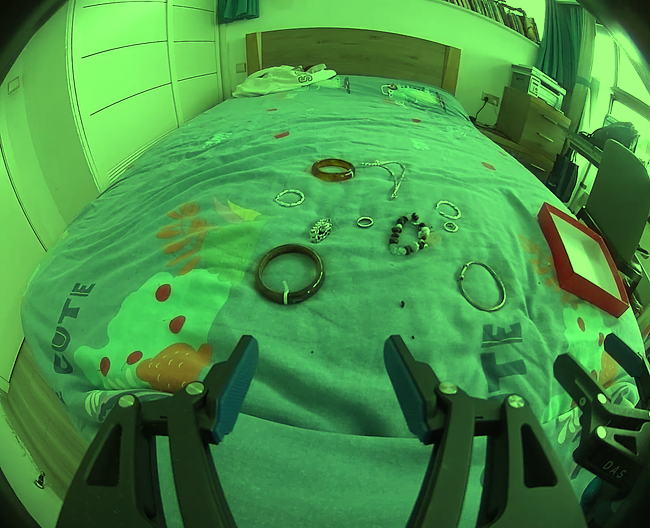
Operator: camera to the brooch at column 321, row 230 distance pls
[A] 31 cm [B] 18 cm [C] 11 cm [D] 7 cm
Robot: [A] 31 cm
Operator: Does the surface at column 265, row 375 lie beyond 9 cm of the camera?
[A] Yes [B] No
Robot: [A] Yes
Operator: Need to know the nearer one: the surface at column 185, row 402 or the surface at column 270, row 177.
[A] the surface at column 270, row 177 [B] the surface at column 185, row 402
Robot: [B] the surface at column 185, row 402
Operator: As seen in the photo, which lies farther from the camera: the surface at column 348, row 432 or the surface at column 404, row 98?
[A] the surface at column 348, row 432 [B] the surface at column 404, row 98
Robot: [B] the surface at column 404, row 98
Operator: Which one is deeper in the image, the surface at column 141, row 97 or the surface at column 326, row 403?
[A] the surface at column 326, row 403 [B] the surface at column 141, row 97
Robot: [B] the surface at column 141, row 97
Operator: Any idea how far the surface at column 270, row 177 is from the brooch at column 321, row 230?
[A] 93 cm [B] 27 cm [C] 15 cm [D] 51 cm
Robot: [C] 15 cm
